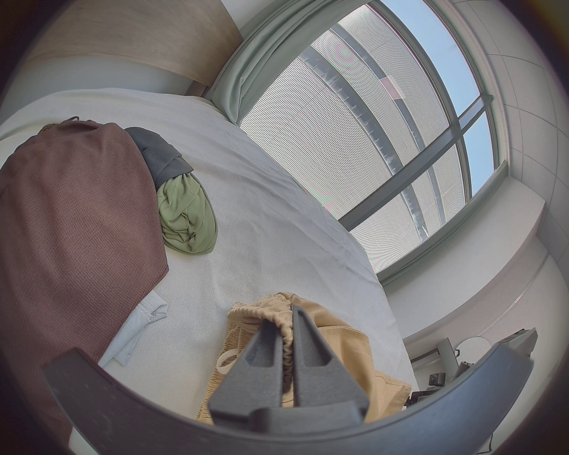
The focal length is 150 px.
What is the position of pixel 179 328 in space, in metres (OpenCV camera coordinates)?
(-0.119, 0.115, 0.133)

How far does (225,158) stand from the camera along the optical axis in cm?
44.8

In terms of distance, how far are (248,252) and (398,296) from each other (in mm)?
2123

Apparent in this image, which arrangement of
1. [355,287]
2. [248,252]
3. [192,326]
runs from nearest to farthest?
[192,326] → [248,252] → [355,287]

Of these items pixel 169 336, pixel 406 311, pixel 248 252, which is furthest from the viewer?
pixel 406 311

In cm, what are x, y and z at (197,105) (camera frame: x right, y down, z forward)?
(-42.8, -60.3, 56.7)

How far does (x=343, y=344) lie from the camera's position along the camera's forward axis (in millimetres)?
113

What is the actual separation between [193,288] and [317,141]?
122.0 centimetres

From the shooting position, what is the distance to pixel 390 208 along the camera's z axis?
1320 millimetres

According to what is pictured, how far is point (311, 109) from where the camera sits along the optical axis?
3.020 feet

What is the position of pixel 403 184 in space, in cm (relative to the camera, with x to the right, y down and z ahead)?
(108.3, -39.8, 115.0)

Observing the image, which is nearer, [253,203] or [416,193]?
[253,203]

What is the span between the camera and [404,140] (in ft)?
3.419

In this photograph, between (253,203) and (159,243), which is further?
(253,203)

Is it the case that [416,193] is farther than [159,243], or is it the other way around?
[416,193]

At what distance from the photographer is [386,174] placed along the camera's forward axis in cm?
125.3

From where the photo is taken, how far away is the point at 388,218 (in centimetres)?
138.3

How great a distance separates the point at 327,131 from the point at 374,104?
1.483 feet

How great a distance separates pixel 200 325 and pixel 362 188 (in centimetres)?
153.7

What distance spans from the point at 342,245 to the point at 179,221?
33.86 inches

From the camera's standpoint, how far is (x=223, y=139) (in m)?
0.553

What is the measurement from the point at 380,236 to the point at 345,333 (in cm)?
172.2

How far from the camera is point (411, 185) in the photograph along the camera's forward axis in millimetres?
1181
